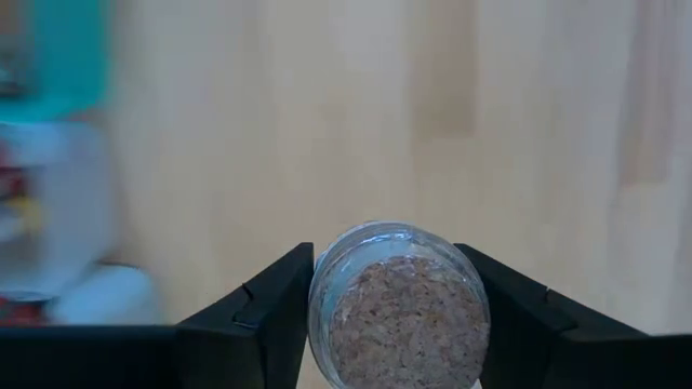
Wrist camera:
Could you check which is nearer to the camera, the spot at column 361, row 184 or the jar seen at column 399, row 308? the jar seen at column 399, row 308
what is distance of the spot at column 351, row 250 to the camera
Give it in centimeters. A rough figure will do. 8 cm or so.
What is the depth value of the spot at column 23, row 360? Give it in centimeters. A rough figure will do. Estimated at 4 cm.
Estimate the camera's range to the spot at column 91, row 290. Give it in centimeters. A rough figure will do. Looks like 26 cm.
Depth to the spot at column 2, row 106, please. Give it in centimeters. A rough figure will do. 21 cm, roughly.
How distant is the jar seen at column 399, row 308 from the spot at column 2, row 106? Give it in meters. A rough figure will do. Approximately 0.27 m.
